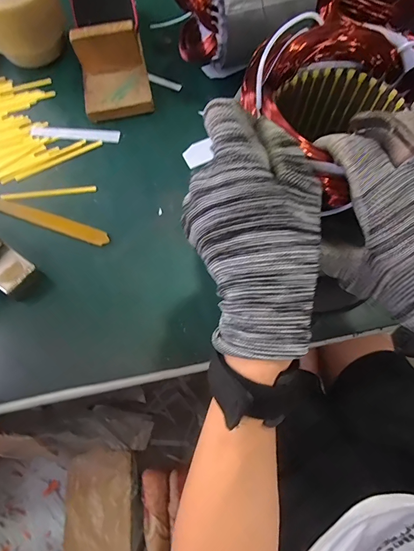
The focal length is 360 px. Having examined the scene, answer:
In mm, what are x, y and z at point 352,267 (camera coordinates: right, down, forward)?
(89, -5, 219)

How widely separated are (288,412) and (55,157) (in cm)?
42.1

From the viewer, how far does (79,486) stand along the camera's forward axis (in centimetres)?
68.3

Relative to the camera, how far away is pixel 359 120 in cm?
20.0

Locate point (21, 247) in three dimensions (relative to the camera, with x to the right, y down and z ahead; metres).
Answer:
(-0.199, -0.030, 0.382)

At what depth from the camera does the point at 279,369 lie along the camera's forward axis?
0.628 ft

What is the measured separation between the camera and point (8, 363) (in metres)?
0.348

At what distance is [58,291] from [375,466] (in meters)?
0.409

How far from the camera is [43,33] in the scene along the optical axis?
17.77 inches

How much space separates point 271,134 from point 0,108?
1.351 feet

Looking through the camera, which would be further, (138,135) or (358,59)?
(138,135)

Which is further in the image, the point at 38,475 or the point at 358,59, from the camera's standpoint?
the point at 38,475

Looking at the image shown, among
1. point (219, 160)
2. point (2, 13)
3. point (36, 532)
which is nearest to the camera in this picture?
point (219, 160)

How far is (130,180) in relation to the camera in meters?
0.410

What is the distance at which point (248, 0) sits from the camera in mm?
360

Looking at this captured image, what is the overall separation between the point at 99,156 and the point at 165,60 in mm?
174

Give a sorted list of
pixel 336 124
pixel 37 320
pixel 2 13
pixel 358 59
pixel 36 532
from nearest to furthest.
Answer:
pixel 358 59
pixel 336 124
pixel 37 320
pixel 2 13
pixel 36 532

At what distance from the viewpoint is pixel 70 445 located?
66.7 centimetres

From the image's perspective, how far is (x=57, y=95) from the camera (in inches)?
18.23

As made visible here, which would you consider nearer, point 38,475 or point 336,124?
point 336,124

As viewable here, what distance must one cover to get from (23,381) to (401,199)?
0.348 m

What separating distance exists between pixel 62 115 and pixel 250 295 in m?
0.394

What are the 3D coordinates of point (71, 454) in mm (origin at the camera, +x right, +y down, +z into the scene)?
(-261, 346, 688)
